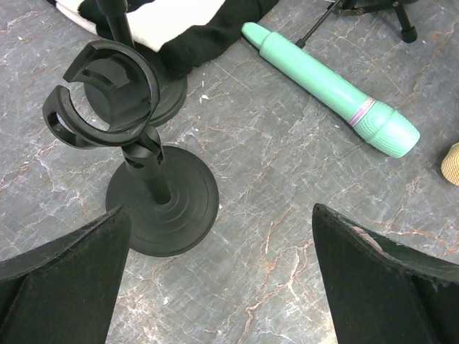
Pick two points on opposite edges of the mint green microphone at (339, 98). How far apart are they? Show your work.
Physical size ≈ 22.8 cm
Edge pixels: (243, 34), (413, 147)
Size in the image = sqrt((413 - 243)^2 + (147 - 34)^2) = 204 px
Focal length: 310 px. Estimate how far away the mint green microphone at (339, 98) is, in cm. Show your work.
Depth = focal length * physical size / size in the image = 310 * 22.8 / 204 = 34.6 cm
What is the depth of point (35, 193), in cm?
30.8
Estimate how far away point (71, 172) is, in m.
0.32
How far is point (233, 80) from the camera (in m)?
0.37
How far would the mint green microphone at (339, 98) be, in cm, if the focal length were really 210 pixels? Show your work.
Depth = focal length * physical size / size in the image = 210 * 22.8 / 204 = 23.5 cm
